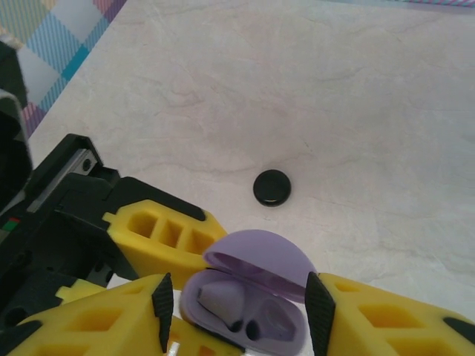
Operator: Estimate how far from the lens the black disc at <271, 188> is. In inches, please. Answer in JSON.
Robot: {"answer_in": 14.7}
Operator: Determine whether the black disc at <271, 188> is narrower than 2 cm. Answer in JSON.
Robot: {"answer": false}
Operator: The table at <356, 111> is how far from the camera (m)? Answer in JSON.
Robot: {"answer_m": 0.394}
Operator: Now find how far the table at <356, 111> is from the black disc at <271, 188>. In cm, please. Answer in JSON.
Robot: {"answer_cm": 15.9}
